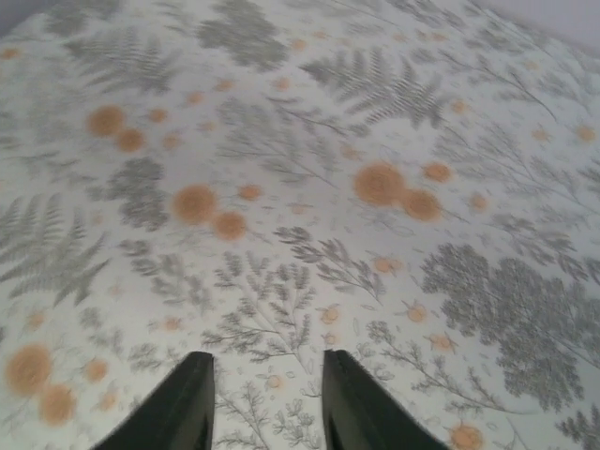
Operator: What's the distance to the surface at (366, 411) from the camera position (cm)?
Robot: ~6 centimeters
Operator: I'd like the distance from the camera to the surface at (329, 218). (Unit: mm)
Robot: ~364 millimeters
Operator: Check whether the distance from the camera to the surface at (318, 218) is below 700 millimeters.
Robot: yes
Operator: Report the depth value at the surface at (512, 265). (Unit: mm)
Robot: ~347 millimeters
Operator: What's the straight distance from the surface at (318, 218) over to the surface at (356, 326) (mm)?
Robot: ~99 millimeters
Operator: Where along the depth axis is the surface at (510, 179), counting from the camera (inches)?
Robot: ~15 inches
